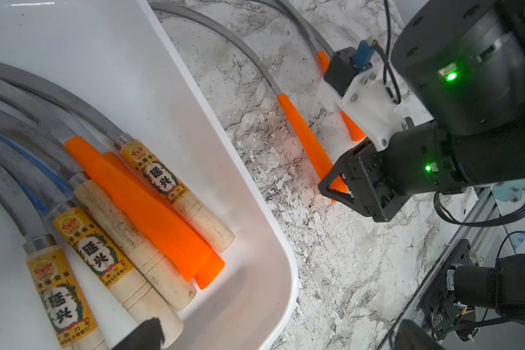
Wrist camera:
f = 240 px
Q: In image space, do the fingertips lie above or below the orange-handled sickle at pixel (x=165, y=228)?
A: Below
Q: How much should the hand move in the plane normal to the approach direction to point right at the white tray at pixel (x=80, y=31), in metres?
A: 0.181 metres left; 0.116 metres up
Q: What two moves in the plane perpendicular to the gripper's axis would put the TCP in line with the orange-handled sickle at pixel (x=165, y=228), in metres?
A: 0.091 metres left; 0.027 metres down
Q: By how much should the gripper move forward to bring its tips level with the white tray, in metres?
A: About 0.203 metres
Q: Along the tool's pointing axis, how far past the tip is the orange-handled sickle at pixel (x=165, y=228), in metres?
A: About 0.106 metres
